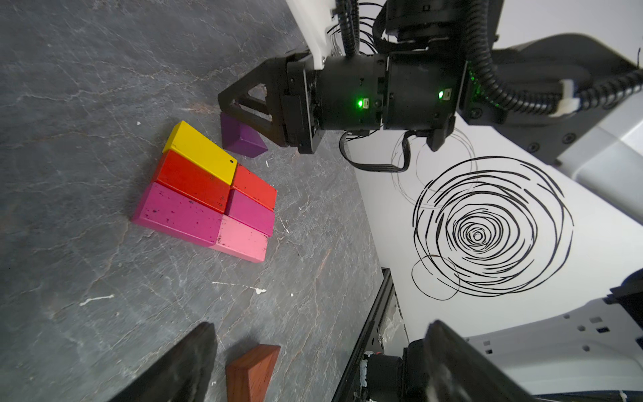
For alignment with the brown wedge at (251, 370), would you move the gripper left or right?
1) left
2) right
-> 1
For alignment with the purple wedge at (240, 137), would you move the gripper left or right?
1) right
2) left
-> 2
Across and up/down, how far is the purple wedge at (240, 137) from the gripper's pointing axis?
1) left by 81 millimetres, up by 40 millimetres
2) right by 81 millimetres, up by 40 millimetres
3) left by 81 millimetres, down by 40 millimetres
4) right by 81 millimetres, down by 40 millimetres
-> 1
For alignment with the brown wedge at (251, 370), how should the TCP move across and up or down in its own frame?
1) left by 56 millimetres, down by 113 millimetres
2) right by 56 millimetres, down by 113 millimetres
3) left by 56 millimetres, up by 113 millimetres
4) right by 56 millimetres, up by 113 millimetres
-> 1
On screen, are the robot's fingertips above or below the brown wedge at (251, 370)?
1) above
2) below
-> 1
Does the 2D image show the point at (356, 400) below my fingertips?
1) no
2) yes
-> 2
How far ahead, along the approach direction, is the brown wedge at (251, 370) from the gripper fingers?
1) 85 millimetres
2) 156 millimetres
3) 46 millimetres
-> 3
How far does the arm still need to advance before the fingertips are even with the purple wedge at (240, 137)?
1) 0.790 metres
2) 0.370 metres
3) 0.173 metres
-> 3
